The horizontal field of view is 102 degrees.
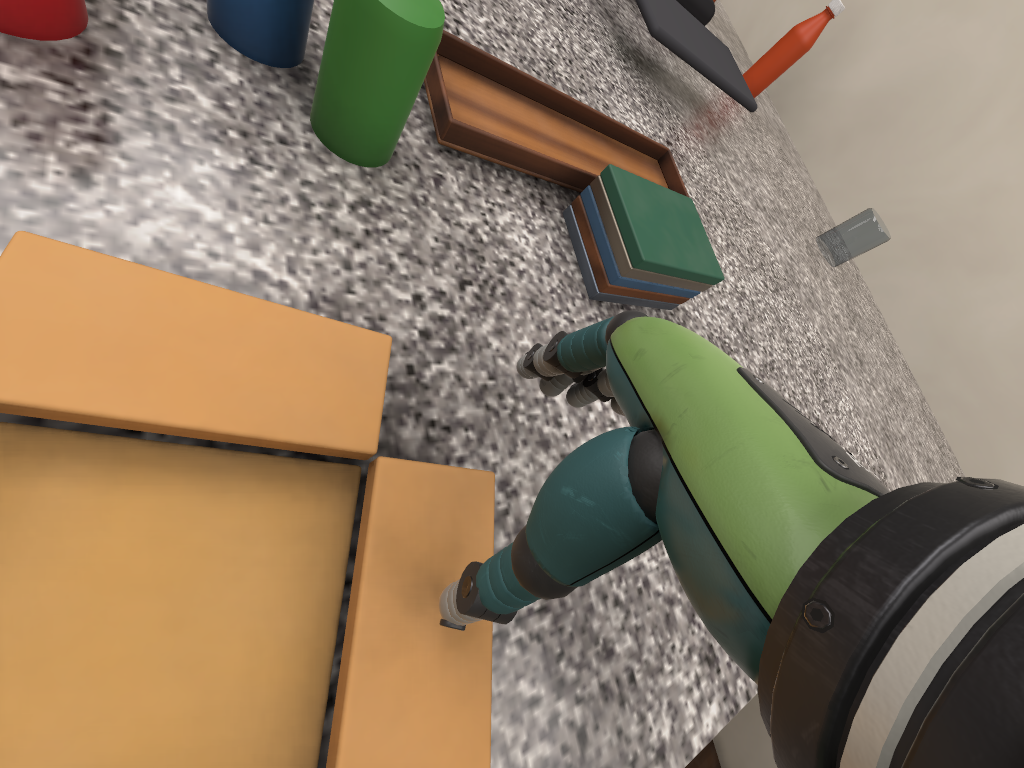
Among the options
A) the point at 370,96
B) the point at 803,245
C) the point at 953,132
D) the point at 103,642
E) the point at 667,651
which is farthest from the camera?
the point at 953,132

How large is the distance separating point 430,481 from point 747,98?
796 mm

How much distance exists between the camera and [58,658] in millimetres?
128

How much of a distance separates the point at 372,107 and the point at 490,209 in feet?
0.363

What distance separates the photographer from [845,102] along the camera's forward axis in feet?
3.914

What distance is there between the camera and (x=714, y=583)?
72mm

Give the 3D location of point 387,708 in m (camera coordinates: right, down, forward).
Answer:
(-0.045, 0.117, 0.150)

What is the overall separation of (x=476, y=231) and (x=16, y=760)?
310 mm

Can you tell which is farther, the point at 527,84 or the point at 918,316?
the point at 918,316

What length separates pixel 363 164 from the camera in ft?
0.872

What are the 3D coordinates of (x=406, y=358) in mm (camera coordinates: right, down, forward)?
(-60, -15, 236)

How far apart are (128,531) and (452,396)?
14.7cm

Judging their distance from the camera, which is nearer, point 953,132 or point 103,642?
point 103,642

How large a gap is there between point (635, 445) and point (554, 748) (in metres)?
0.198

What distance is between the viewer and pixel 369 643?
154mm

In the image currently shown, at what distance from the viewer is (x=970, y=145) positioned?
100.2cm

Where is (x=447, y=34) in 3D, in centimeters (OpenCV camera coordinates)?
(-5.1, -27.5, 32.7)

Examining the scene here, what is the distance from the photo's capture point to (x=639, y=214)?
12.84 inches

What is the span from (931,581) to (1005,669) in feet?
0.035

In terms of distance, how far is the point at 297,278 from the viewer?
21.7 cm

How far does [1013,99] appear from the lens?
3.107ft

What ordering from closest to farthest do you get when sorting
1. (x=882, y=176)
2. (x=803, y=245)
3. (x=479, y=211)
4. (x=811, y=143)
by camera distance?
(x=479, y=211), (x=803, y=245), (x=882, y=176), (x=811, y=143)

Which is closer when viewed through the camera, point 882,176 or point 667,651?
point 667,651
